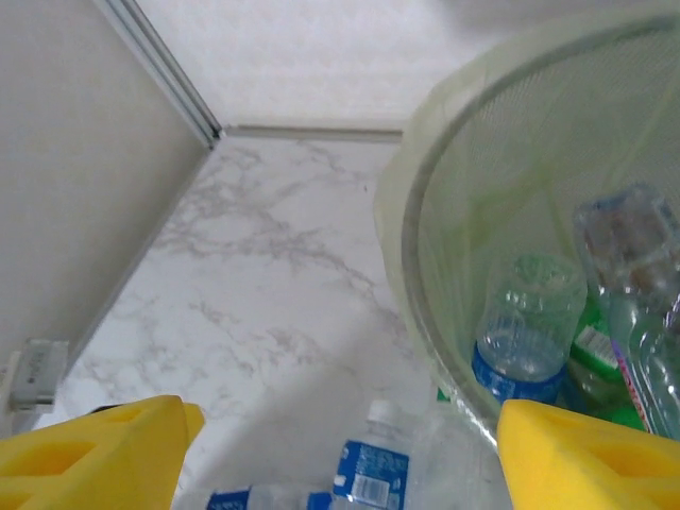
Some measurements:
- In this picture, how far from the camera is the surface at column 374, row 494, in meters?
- 0.34 m
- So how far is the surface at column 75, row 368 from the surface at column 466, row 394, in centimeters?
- 63 cm
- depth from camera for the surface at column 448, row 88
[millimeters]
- 227 mm
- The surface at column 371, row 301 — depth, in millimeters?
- 509 mm
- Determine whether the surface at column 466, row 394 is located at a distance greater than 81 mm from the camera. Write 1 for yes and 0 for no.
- 1
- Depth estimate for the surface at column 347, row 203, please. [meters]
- 0.60 m
